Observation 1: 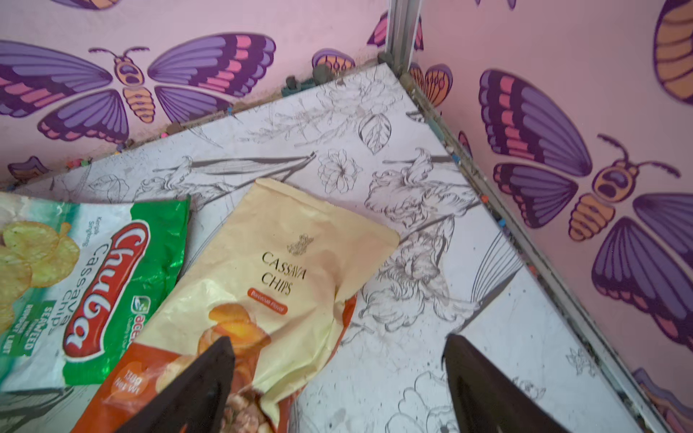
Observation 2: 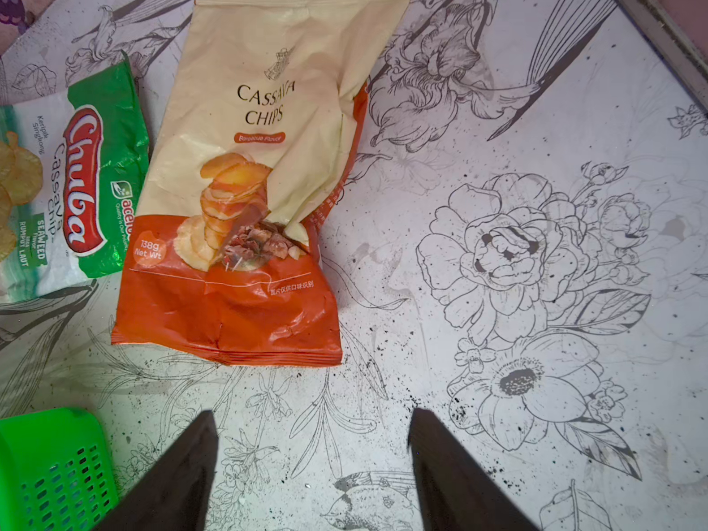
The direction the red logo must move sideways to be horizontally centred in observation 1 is right.
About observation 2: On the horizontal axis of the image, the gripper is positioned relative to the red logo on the right.
